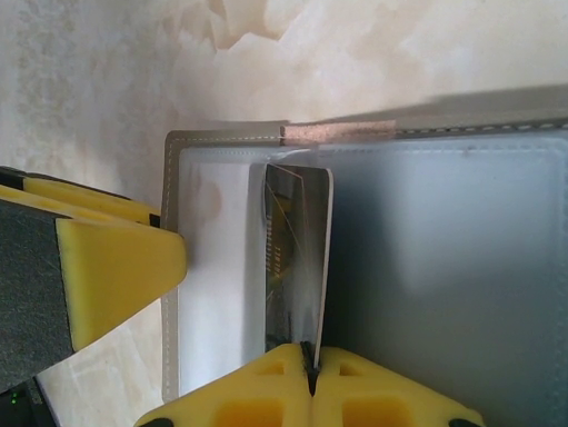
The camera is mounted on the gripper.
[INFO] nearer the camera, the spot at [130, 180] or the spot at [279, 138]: The spot at [279, 138]
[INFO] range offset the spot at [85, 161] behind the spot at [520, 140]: 202 mm
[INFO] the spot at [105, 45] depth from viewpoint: 237 mm
